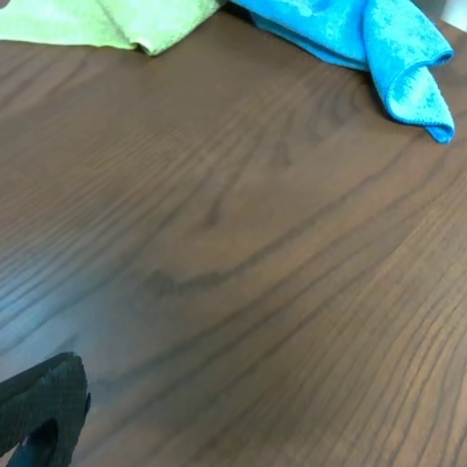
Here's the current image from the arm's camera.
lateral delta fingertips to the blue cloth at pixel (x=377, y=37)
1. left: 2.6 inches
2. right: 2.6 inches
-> 2. right: 2.6 inches
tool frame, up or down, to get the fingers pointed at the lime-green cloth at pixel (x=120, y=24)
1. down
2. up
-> 2. up
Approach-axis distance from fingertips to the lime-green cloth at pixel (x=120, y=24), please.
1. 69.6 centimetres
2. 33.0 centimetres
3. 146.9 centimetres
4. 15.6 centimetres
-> 2. 33.0 centimetres
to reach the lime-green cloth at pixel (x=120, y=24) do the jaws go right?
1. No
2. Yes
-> 1. No
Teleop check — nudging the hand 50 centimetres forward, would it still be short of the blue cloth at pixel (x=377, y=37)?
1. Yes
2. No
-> 2. No
